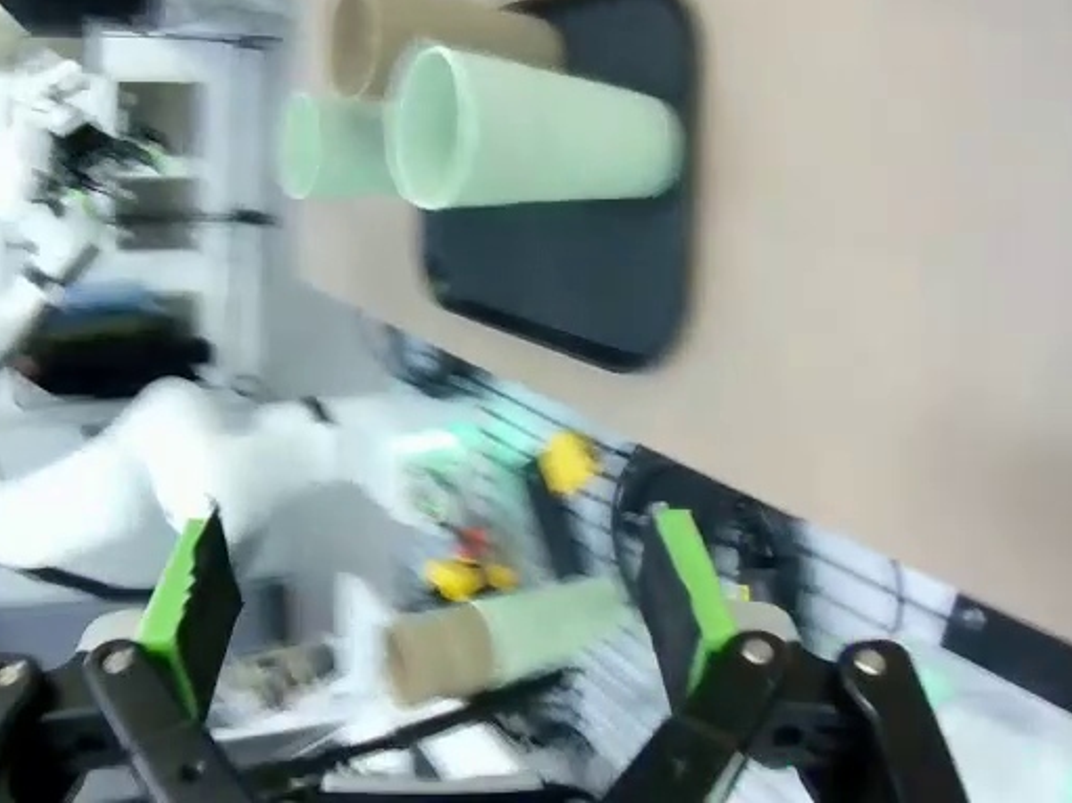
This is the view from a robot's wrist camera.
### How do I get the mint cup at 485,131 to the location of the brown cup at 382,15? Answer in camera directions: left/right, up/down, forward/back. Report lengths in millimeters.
57mm left, 97mm up and 82mm forward

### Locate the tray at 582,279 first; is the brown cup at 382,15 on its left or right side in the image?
Left

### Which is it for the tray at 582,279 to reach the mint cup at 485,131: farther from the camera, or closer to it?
Closer

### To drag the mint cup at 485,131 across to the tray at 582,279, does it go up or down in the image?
Down

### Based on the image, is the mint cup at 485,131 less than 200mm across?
Yes

